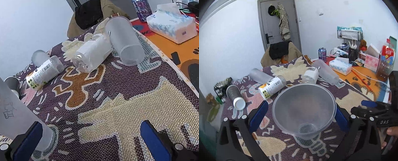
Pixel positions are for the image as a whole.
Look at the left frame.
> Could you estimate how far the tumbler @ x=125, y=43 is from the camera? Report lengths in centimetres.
roughly 24.3 cm
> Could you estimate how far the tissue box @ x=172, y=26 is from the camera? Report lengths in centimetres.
roughly 23.8 cm
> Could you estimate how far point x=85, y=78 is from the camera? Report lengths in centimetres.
roughly 31.0 cm
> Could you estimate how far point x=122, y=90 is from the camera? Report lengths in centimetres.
roughly 22.6 cm
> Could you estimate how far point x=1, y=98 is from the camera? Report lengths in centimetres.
roughly 12.0 cm
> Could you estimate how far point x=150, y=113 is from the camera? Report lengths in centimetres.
roughly 16.2 cm
